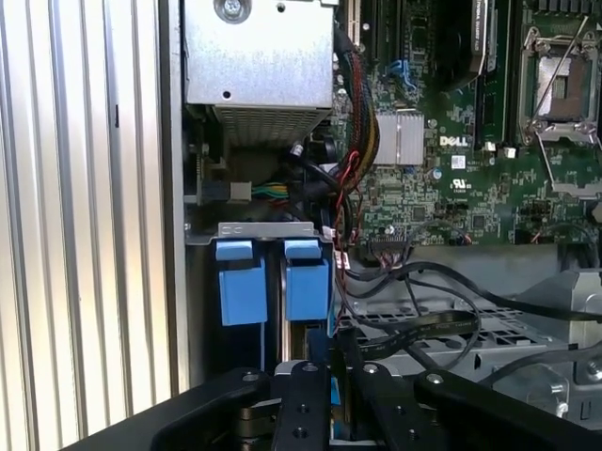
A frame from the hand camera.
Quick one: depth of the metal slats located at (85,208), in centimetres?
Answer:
About 29.7cm.
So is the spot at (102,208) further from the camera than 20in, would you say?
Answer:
No.
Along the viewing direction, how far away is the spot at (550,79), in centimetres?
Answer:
About 32.9cm.
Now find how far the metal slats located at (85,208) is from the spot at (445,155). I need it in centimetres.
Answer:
About 30.4cm.
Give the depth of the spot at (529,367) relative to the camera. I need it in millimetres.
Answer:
About 226mm.
